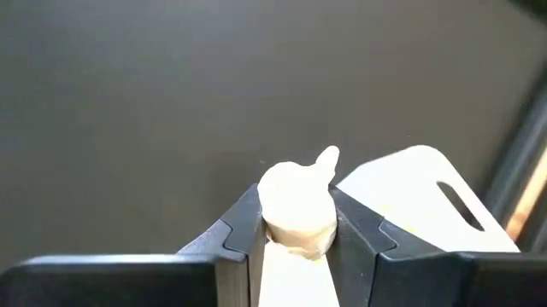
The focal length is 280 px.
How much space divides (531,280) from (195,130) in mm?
275

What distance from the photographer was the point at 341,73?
302 millimetres

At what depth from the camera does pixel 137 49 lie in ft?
0.92

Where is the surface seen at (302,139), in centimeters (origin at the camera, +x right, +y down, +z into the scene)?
(2.9, -1.5, 29.4)

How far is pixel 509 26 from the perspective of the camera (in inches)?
12.79

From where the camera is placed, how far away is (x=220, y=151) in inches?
11.21

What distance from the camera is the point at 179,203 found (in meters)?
0.28

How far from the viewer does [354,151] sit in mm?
298

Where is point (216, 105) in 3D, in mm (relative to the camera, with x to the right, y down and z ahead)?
(-59, -50, 286)

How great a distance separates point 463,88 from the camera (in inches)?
12.41

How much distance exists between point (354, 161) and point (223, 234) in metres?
0.25

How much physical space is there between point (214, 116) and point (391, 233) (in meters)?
0.24

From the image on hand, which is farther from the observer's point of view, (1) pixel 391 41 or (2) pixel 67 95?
(1) pixel 391 41

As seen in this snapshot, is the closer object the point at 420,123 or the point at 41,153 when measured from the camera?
the point at 41,153

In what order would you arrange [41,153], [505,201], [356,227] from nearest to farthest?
[356,227], [41,153], [505,201]

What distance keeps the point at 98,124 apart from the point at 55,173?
0.204 feet

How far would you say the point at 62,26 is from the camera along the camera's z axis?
0.27 meters

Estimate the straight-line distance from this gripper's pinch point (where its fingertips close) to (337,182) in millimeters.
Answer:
194

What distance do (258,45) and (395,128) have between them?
173 millimetres

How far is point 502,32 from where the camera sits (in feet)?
1.06

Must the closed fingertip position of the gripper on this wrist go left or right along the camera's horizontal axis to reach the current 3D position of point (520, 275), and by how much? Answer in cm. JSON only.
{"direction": "right", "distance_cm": 2.1}

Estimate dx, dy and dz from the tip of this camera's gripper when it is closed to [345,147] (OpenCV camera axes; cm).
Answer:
(6.6, -2.5, 18.8)

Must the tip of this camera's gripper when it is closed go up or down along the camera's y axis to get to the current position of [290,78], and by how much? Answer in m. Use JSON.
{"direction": "up", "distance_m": 0.098}

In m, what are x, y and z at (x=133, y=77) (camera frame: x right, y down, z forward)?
(-0.141, -0.077, 0.279)

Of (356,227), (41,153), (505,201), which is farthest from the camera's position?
(505,201)

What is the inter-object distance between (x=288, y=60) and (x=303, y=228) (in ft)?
0.80

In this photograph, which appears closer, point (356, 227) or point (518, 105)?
point (356, 227)
